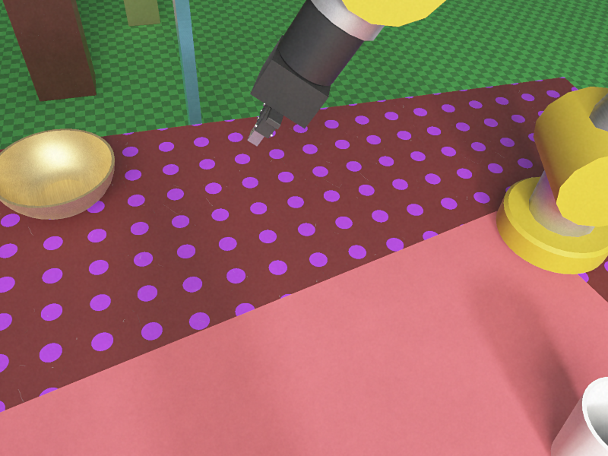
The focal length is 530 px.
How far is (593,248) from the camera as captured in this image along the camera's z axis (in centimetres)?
56.0

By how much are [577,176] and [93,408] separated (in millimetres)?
474

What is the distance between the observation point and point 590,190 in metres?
0.50

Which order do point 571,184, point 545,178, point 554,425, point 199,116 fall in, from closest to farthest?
point 554,425, point 571,184, point 545,178, point 199,116

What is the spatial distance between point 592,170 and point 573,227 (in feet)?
0.31

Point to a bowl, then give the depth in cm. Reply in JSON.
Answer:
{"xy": [55, 173], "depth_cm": 63.2}

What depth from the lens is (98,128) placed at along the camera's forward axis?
2116mm

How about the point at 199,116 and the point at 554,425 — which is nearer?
the point at 554,425

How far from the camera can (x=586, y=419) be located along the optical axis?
1.253 feet

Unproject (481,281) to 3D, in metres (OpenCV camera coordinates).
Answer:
(0.188, 0.057, 0.567)

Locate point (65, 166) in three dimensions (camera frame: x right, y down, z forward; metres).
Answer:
(-0.284, -0.074, 0.636)

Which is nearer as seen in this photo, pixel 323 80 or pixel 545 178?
pixel 323 80

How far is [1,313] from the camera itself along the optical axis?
20.06 inches

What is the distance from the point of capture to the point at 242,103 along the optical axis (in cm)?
228.2

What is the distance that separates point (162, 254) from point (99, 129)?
172.9 centimetres

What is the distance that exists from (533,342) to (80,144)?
0.54 meters

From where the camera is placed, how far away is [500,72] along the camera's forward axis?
2.57 m

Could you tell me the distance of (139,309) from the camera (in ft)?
1.71
